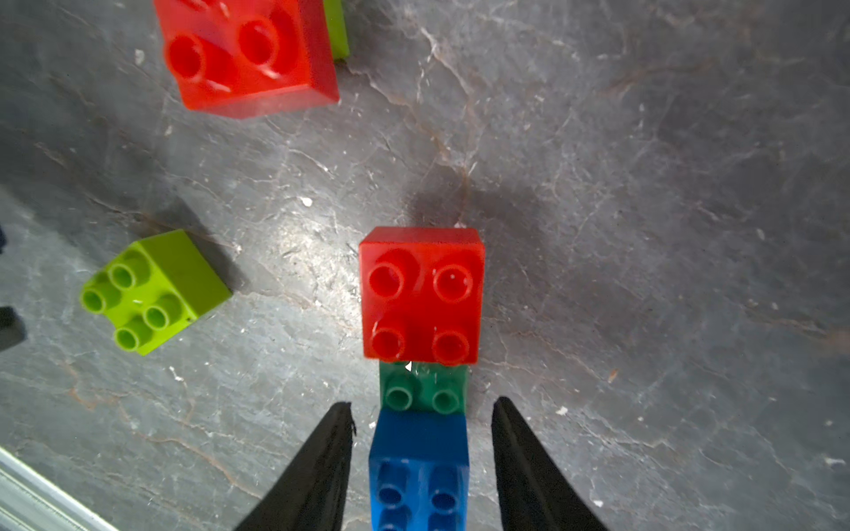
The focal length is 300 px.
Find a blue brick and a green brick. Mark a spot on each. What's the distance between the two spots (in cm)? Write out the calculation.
Blue brick: pixel (420, 450), depth ≈ 9.2 cm
Green brick: pixel (155, 290), depth ≈ 10.5 cm
Difference in the image plane ≈ 10.4 cm
Depth difference = 10.5 - 9.2 = 1.3 cm
Distance = sqrt(difference in the image plane^2 + depth difference^2) = sqrt(10.4^2 + 1.3^2) = 10.5 cm
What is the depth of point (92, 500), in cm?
16.7
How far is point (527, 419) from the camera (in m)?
0.131
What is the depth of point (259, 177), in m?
0.112
